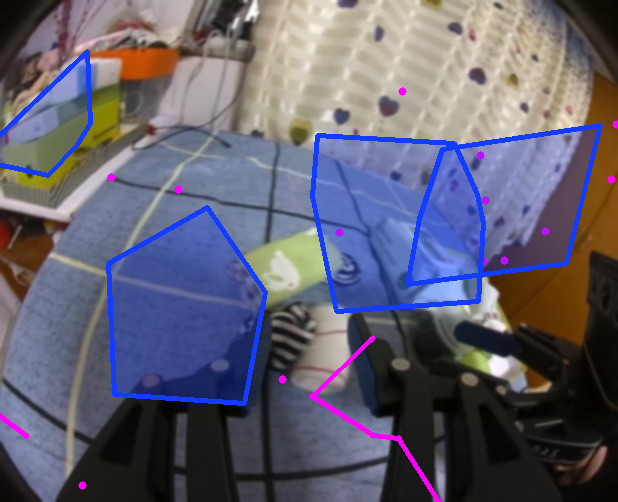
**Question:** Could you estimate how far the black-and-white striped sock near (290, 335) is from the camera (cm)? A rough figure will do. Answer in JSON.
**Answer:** {"value_cm": 17}

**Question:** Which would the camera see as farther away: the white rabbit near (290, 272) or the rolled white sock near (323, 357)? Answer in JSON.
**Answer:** {"value": "white rabbit"}

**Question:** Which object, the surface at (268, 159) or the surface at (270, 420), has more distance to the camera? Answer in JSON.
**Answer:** {"value": "surface at (268, 159)"}

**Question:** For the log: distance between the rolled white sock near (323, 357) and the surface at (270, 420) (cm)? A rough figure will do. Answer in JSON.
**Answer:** {"value_cm": 7}

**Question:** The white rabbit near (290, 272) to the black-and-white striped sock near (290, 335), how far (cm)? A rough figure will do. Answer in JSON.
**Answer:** {"value_cm": 7}

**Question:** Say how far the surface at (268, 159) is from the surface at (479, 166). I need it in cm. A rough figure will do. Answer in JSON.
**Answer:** {"value_cm": 85}

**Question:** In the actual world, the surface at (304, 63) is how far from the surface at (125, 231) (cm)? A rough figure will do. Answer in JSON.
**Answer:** {"value_cm": 54}

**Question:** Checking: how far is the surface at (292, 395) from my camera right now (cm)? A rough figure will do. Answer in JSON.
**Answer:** {"value_cm": 17}

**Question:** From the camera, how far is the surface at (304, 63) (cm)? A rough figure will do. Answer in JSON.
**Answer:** {"value_cm": 44}

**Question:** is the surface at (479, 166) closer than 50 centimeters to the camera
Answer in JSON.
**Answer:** {"value": false}

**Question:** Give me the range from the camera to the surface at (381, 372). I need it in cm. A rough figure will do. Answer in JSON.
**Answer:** {"value_cm": 7}

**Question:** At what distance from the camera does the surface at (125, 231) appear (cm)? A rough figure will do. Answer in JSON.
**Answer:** {"value_cm": 22}

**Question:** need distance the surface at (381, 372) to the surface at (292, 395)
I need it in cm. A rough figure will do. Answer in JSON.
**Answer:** {"value_cm": 13}

